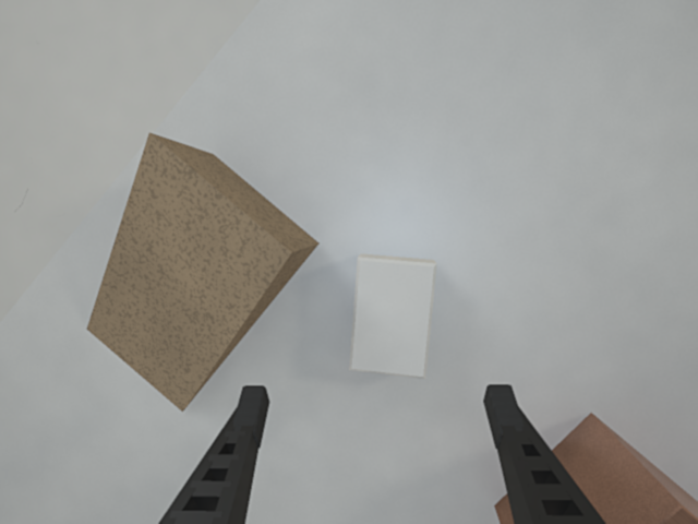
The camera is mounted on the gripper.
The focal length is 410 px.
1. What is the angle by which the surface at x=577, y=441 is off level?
about 90°
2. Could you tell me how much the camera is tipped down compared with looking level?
about 81°
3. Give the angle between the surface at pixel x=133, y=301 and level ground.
about 24°
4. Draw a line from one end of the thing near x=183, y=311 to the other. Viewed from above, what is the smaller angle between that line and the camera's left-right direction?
about 50°
